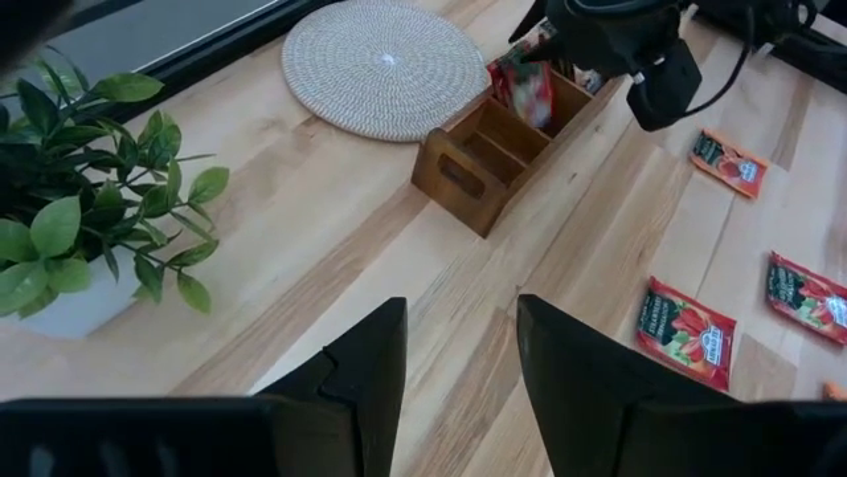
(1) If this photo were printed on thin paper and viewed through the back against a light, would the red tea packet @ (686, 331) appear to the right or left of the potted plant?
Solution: left
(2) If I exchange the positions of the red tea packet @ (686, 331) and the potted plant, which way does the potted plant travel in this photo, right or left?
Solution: right
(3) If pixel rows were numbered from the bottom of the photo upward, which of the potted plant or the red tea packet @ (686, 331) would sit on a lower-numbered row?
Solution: the red tea packet
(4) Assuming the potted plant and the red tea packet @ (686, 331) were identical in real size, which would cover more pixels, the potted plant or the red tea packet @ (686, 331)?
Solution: the potted plant
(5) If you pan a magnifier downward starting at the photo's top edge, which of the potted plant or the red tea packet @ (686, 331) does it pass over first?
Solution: the potted plant
